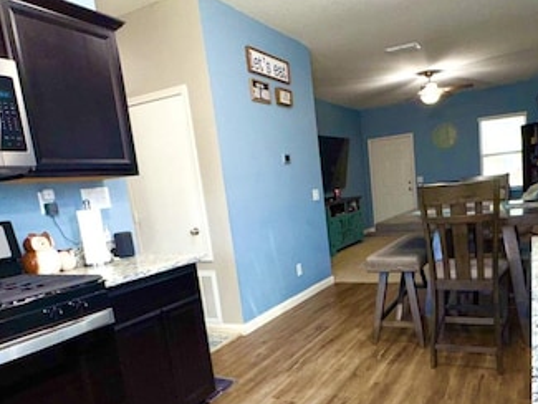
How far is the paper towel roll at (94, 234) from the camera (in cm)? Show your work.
Opposite edges: (88, 208), (99, 266)
Real size: about 29.4 cm
Apparent size = sqrt((99 - 88)^2 + (266 - 208)^2) = 59 px
Focal length: about 430 px
Depth = focal length * real size / apparent size = 430 * 29.4 / 59 = 214.3 cm
